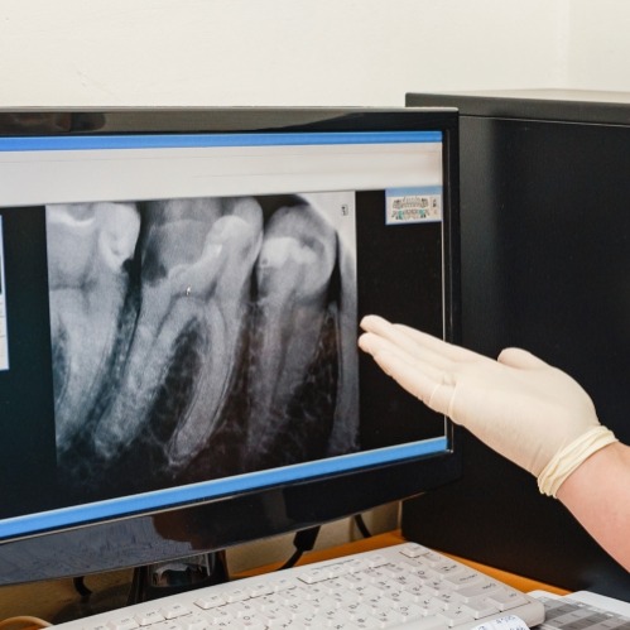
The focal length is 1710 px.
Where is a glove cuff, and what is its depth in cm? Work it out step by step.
Position in the image: (572, 458)
Edge pixels: (538, 487), (606, 428)
Size in the image = √((606 - 538)² + (487 - 428)²) = 90 px
Real size ≈ 5.8 cm
Distance from the camera = focal length × real size / size in the image = 1710 × 5.8 / 90 = 110.2 cm
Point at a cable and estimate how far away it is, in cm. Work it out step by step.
Position in the image: (302, 544)
Edge pixels: (283, 570), (316, 525)
Size in the image = √((316 - 283)² + (570 - 525)²) = 56 px
Real size ≈ 4.5 cm
Distance from the camera = focal length × real size / size in the image = 1710 × 4.5 / 56 = 137.4 cm
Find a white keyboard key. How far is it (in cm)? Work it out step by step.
Position in the image: (506, 600)
Edge pixels: (487, 599), (525, 600)
Size in the image = √((525 - 487)² + (600 - 599)²) = 38 px
Real size ≈ 2.7 cm
Distance from the camera = focal length × real size / size in the image = 1710 × 2.7 / 38 = 121.5 cm
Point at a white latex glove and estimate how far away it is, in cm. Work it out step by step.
Position in the image: (495, 399)
Edge pixels: (361, 326), (596, 450)
Size in the image = √((596 - 361)² + (450 - 326)²) = 266 px
Real size ≈ 17.4 cm
Distance from the camera = focal length × real size / size in the image = 1710 × 17.4 / 266 = 111.9 cm
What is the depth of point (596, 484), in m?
1.100
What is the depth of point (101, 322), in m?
1.148
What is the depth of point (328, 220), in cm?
123.5
